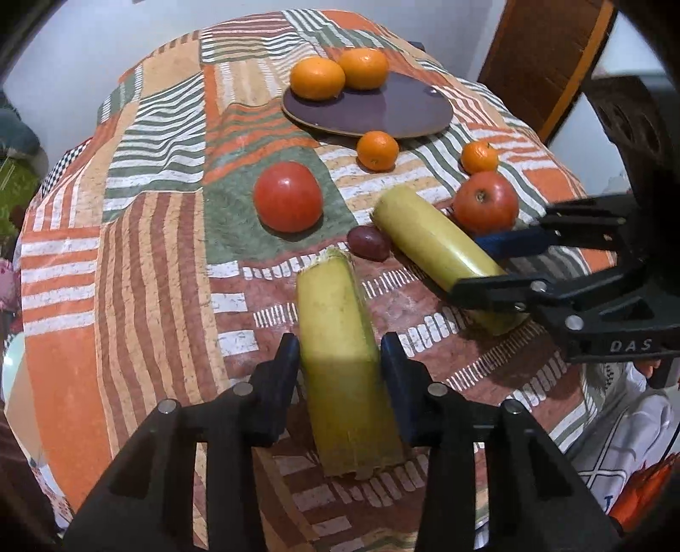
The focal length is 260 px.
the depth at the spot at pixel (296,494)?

Around 3.7 inches.

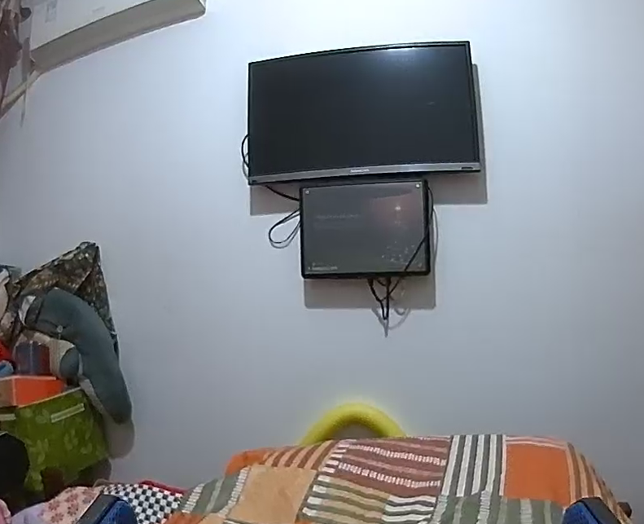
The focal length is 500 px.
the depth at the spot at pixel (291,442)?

Around 63.7 inches.

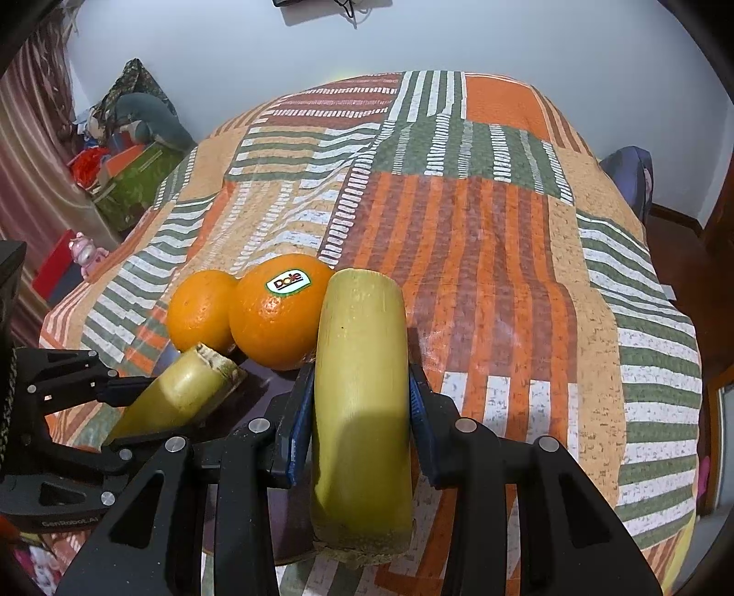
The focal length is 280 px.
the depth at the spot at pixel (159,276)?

Around 11.5 inches.

